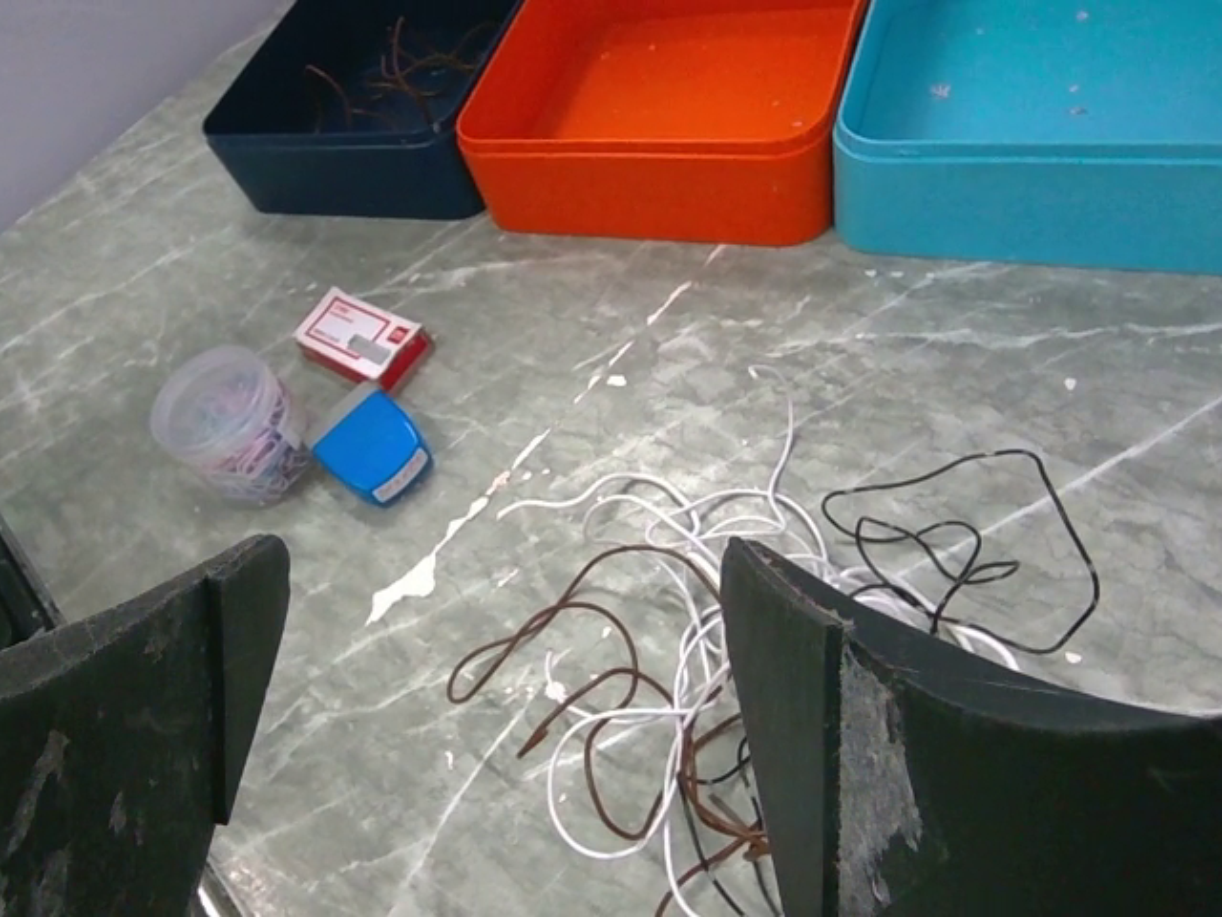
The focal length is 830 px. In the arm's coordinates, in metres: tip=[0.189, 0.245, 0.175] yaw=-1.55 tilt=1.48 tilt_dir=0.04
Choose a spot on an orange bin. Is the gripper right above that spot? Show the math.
Orange bin: pixel (646, 144)
Spot straight below the gripper: (661, 777)
Gap right in the image: about 0.026 m
Gap up in the image: about 0.254 m
Image right, in the arm's axes = (cos(yaw), sin(yaw)) = (cos(-1.55), sin(-1.55)) = (0.021, -1.000)
Image up, in the arm's axes = (-sin(yaw), cos(yaw)) = (1.000, 0.021)
Move = gap right * image right + gap up * image up = 0.026 * (0.021, -1.000) + 0.254 * (1.000, 0.021) = (0.255, -0.021) m
Target = tip + move = (0.189, 0.245) + (0.255, -0.021) = (0.444, 0.224) m
Distance to move = sqrt(0.255^2 + (-0.021)^2) = 0.256 m
Lined up (within 0.02 m)? 0.256 >= 0.02, so no
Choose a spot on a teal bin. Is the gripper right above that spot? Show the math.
Teal bin: pixel (1123, 100)
Spot straight below the gripper: (661, 777)
Gap right in the image: about 0.238 m
Gap up in the image: about 0.275 m
Image right, in the arm's axes = (cos(yaw), sin(yaw)) = (cos(-1.55), sin(-1.55)) = (0.021, -1.000)
Image up, in the arm's axes = (-sin(yaw), cos(yaw)) = (1.000, 0.021)
Move = gap right * image right + gap up * image up = 0.238 * (0.021, -1.000) + 0.275 * (1.000, 0.021) = (0.280, -0.232) m
Target = tip + move = (0.189, 0.245) + (0.280, -0.232) = (0.469, 0.013) m
Distance to move = sqrt(0.280^2 + (-0.232)^2) = 0.364 m
Lined up (within 0.02 m)? 0.364 >= 0.02, so no
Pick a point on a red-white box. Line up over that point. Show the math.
Red-white box: pixel (359, 339)
Spot straight below the gripper: (661, 777)
Gap right in the image: about -0.131 m
Gap up in the image: about 0.218 m
Image right, in the arm's axes = (cos(yaw), sin(yaw)) = (cos(-1.55), sin(-1.55)) = (0.021, -1.000)
Image up, in the arm's axes = (-sin(yaw), cos(yaw)) = (1.000, 0.021)
Move = gap right * image right + gap up * image up = -0.131 * (0.021, -1.000) + 0.218 * (1.000, 0.021) = (0.215, 0.136) m
Target = tip + move = (0.189, 0.245) + (0.215, 0.136) = (0.404, 0.381) m
Distance to move = sqrt(0.215^2 + 0.136^2) = 0.254 m
Lined up already (within 0.02 m)? 0.254 >= 0.02, so no
